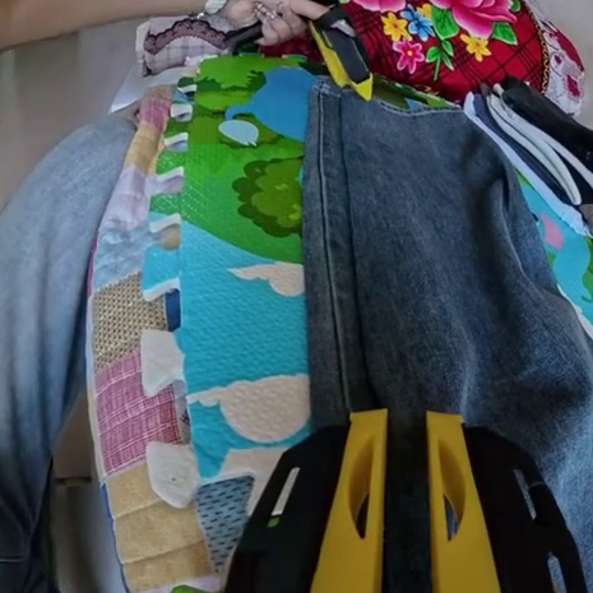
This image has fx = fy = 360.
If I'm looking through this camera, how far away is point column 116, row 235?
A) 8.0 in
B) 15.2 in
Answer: B)
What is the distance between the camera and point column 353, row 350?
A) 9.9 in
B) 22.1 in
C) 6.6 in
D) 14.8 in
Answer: A)
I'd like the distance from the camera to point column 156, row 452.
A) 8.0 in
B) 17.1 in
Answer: A)
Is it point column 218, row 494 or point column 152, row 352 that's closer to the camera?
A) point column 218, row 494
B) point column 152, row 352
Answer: A)
